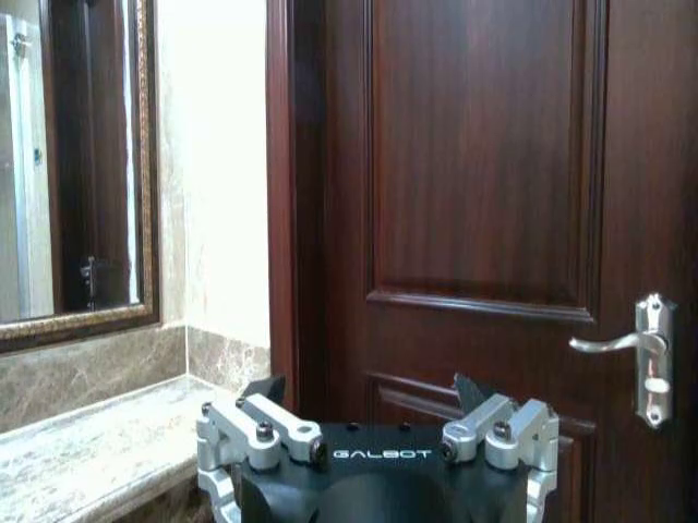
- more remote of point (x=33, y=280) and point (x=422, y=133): point (x=33, y=280)
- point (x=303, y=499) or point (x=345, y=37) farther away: point (x=345, y=37)
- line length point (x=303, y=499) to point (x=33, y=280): 2.289 m
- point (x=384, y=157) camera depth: 0.758 m
